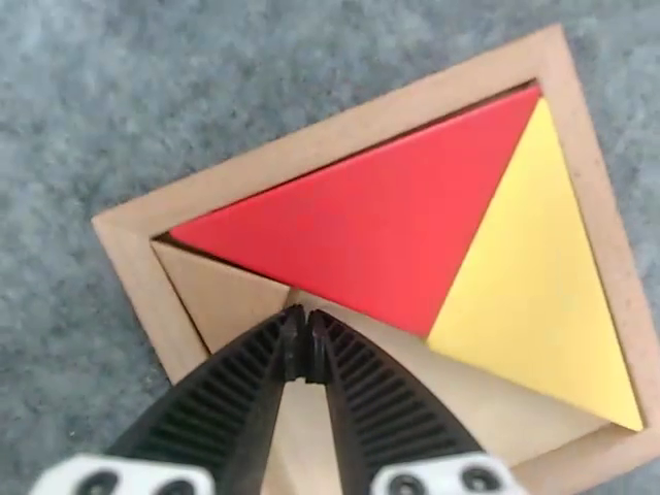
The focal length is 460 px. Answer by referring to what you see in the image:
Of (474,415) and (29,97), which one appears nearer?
(29,97)

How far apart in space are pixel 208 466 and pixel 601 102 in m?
0.129

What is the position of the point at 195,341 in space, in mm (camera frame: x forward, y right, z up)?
(116, -36, -23)

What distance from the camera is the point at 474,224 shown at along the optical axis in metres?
0.117

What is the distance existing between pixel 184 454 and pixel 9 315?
2.84 inches

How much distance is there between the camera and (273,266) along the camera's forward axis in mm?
113

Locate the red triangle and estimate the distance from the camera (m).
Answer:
(371, 232), 0.115 m

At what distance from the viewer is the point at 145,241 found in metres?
0.111

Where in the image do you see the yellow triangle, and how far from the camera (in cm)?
[526, 277], 12.1 cm

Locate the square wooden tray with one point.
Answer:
(330, 146)

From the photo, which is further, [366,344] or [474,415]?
[474,415]

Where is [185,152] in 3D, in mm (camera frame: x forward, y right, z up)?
(116, -39, 24)

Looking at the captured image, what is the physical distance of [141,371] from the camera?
0.123 m

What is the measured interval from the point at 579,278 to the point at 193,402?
0.324 feet

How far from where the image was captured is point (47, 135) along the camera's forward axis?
0.369 ft

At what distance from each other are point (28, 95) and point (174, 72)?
0.114ft

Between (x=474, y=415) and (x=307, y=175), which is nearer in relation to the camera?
(x=307, y=175)

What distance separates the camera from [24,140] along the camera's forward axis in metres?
0.112

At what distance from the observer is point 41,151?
11.3cm

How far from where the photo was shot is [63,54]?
110 mm
